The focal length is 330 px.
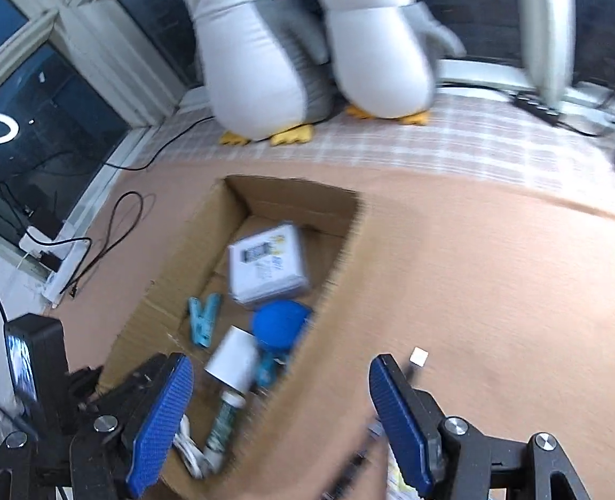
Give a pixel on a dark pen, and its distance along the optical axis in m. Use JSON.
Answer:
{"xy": [342, 477], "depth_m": 0.201}

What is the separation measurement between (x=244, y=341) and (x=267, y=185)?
14.7cm

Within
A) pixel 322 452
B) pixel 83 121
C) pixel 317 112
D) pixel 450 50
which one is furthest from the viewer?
pixel 83 121

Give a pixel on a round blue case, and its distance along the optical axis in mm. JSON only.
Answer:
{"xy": [281, 325], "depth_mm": 258}

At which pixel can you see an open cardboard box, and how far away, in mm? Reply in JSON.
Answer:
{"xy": [165, 276], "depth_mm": 302}

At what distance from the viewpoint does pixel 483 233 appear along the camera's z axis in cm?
26.5

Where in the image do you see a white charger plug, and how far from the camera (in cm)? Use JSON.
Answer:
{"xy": [232, 359], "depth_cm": 25.4}

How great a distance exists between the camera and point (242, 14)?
1.001 ft

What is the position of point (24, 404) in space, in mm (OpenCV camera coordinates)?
(-211, 113, 158)

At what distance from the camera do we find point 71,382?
0.238m

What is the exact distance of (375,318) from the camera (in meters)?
0.263

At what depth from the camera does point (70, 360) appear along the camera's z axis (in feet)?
1.221

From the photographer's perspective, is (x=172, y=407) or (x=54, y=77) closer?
(x=172, y=407)

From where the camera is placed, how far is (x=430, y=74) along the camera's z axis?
309 mm

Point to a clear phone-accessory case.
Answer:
[267,263]

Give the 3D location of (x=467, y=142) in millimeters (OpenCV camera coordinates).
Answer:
(179, -121, 325)

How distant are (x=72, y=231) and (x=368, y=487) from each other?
0.610 metres

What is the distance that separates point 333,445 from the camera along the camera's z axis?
21.9cm

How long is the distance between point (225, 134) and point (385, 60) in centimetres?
28.3

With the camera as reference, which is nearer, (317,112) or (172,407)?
(172,407)

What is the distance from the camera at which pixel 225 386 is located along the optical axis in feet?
0.825

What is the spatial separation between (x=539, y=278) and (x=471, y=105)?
24.0cm

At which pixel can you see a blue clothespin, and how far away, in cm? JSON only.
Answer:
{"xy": [202, 320], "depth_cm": 30.5}
